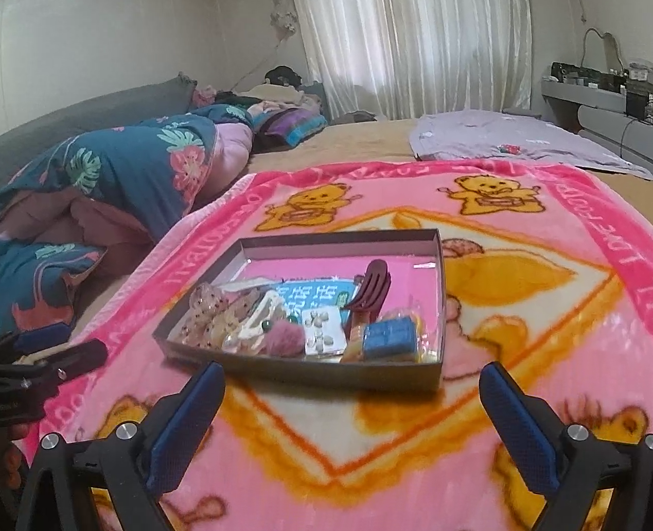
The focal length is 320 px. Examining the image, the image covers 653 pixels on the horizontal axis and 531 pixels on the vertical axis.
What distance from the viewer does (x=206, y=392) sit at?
3.76 inches

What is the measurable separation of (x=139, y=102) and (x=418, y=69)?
2.15 m

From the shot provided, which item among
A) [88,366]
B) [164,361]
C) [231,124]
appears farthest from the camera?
[231,124]

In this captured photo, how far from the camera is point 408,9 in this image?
76.08 inches

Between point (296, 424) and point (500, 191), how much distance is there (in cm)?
56.1

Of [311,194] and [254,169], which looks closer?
[311,194]

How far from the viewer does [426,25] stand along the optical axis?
198.4 centimetres

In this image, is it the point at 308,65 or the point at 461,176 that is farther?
the point at 308,65

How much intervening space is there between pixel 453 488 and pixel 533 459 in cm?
14.3

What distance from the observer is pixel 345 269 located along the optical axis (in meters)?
0.42

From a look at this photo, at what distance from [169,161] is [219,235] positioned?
219 millimetres

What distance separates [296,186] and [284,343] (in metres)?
0.56

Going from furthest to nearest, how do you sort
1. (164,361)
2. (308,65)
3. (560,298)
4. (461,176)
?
(308,65) → (461,176) → (164,361) → (560,298)

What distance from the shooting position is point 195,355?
0.29m

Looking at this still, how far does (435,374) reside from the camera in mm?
220

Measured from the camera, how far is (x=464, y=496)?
151mm

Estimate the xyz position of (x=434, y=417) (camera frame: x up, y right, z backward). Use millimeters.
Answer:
(-118, 82, -213)

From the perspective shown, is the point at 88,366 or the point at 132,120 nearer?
the point at 88,366

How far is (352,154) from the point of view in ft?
3.32

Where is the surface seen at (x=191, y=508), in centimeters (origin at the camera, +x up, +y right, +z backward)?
(-18.1, -10.8, -16.9)

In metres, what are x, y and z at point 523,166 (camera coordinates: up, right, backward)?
(0.251, 0.478, -0.639)

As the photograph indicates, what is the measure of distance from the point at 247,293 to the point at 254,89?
7.941 ft

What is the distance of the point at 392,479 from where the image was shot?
176 millimetres
